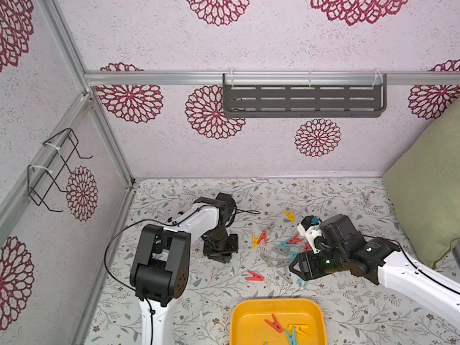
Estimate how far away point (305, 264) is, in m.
0.744
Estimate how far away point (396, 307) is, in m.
0.913
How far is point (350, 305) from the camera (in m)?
0.916
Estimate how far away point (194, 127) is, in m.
1.106
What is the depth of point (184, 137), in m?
1.139
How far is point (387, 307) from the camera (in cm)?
91.3
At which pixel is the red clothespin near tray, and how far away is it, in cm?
(256, 277), 96.7 cm
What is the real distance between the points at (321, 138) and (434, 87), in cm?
38.9
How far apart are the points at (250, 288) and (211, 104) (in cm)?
60.7
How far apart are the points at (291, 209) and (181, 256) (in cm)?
62.5
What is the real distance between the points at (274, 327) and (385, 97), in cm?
73.3
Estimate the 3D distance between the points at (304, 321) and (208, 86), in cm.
76.8
